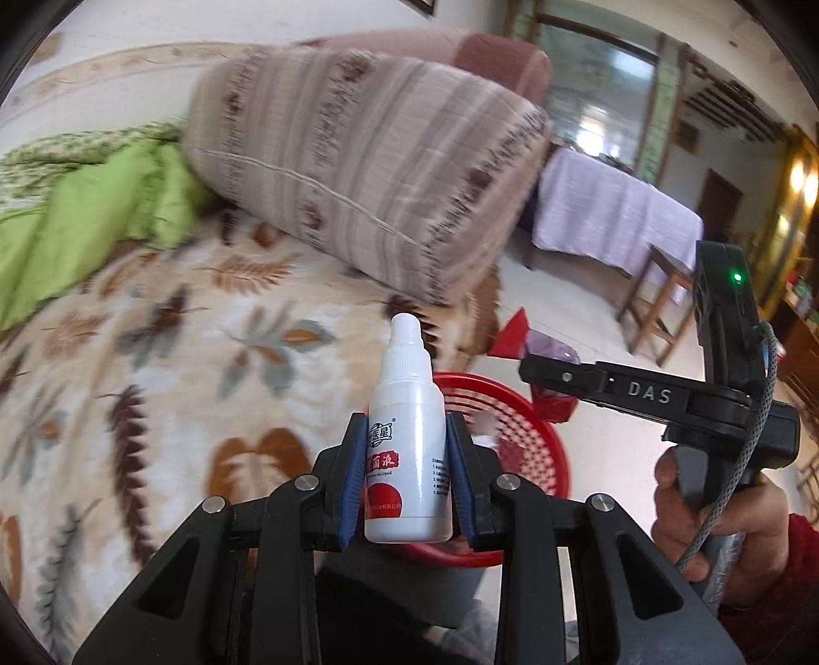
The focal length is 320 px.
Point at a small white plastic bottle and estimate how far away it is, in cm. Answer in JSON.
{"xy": [410, 461], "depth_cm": 9.7}
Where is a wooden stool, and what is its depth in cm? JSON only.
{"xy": [660, 307], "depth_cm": 111.9}
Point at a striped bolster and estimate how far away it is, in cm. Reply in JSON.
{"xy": [359, 169], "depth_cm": 38.7}
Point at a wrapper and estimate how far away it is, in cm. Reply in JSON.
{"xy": [551, 348], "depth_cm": 19.0}
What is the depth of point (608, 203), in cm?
134.2
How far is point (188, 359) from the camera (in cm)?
30.2
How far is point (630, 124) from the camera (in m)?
2.086
